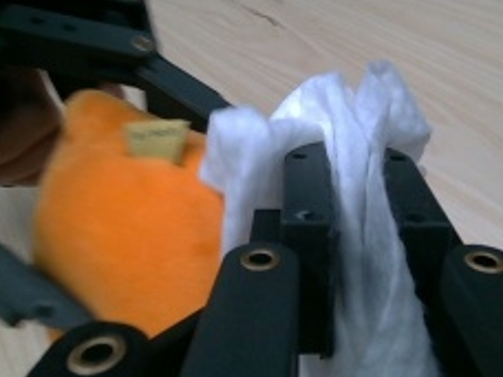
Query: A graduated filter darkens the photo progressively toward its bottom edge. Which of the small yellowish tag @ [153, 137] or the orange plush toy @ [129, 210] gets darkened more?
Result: the orange plush toy
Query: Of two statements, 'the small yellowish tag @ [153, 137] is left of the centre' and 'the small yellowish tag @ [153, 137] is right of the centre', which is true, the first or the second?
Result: the first
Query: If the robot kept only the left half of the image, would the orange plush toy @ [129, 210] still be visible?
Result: yes
